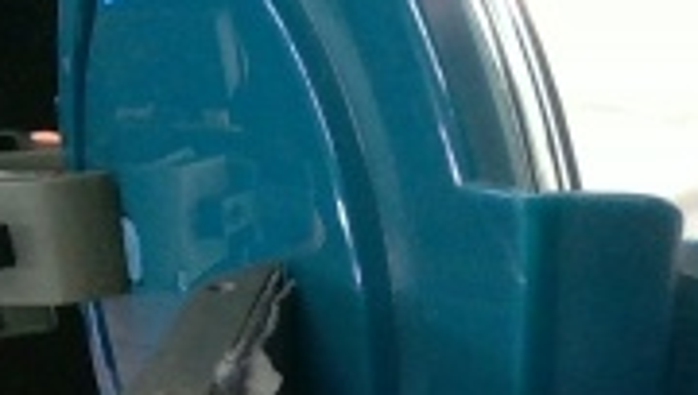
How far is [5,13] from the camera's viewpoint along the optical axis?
1.149 m

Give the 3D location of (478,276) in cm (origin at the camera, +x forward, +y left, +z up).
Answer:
(7.2, -1.1, -0.7)

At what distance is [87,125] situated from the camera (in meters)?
0.193

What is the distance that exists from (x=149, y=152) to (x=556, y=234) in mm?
110

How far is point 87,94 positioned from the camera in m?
0.190

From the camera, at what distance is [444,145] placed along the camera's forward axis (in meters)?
0.076

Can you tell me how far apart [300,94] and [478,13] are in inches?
0.92

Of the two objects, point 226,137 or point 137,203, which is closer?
point 226,137

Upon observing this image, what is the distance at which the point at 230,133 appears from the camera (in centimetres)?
11.8

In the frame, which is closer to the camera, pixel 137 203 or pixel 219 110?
pixel 219 110

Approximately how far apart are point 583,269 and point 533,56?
0.076 feet

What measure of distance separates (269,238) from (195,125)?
1.39 inches

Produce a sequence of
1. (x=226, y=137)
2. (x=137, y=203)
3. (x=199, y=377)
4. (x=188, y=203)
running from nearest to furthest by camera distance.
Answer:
1. (x=199, y=377)
2. (x=226, y=137)
3. (x=188, y=203)
4. (x=137, y=203)

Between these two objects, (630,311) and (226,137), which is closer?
(630,311)

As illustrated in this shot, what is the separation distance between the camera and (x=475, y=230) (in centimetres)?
7.2

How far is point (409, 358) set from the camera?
0.271ft

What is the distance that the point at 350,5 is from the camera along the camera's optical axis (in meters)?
0.086

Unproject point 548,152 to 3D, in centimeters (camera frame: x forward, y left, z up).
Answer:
(7.8, -1.9, 0.4)

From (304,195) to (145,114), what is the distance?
7.4cm

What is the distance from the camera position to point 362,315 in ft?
0.279

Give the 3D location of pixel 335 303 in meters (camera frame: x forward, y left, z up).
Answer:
(0.090, 0.001, -0.012)

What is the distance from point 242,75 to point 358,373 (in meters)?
0.044

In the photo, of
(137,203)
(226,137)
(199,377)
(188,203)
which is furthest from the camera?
(137,203)
